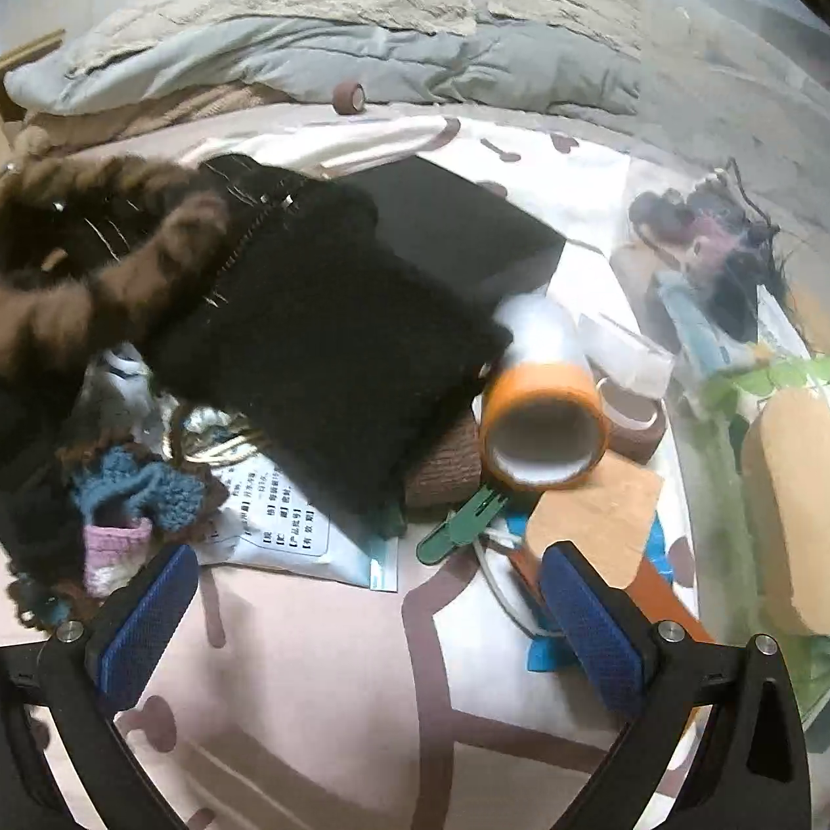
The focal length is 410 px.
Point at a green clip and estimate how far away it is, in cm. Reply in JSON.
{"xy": [463, 517], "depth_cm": 13.6}
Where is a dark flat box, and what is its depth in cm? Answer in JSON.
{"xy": [459, 226], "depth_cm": 17.9}
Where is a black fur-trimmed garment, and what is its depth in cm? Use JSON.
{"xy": [250, 304], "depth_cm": 14.0}
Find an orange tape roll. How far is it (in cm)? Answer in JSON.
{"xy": [544, 429], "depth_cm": 13.1}
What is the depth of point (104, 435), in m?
0.135
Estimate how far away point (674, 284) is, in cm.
15.9
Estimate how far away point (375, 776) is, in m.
0.106
